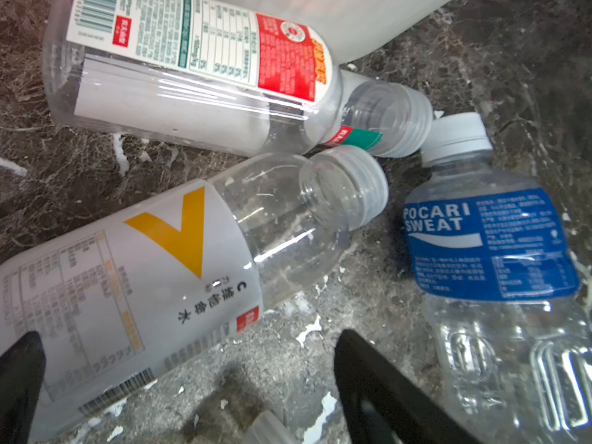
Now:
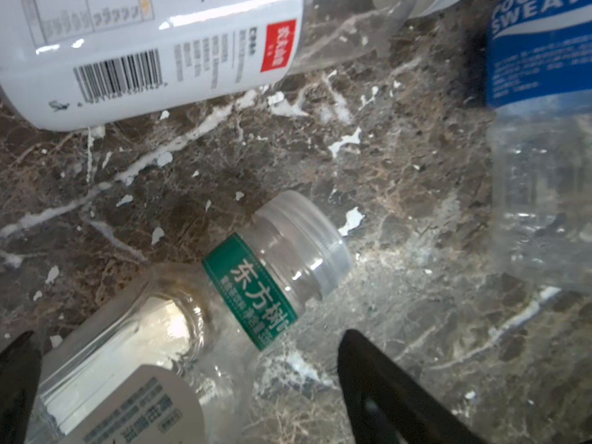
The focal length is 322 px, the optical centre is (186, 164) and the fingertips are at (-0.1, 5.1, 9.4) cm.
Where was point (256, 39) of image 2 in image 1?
[229, 328]
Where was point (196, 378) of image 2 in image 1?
out of view
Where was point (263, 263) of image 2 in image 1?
out of view
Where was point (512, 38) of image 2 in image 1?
[422, 243]
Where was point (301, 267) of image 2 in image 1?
out of view
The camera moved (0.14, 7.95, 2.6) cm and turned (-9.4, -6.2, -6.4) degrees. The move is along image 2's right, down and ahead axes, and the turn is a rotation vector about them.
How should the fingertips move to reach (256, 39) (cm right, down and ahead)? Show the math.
Match in image 1: (229, 328)
Lens distortion: small, but non-square pixels can throw off triangulation
Depth ~ 10.5 cm
Right of the camera ~ 2.3 cm
Down from the camera ~ -3.8 cm
Offset = (right, down, depth) - fingertips = (2.3, -3.8, 10.5) - (-0.1, 5.1, 9.4) = (2.4, -8.9, 1.1) cm
Is that point where the fingertips would close? no
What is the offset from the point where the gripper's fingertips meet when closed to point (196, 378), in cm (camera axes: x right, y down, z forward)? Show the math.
Match in image 1: out of view, so can't triangulate
Depth ~ 15.9 cm
Right of the camera ~ 0.5 cm
Down from the camera ~ 9.9 cm
Offset = (right, down, depth) - fingertips = (0.5, 9.9, 15.9) - (-0.1, 5.1, 9.4) = (0.6, 4.8, 6.5) cm
Is that point where the fingertips would close? no
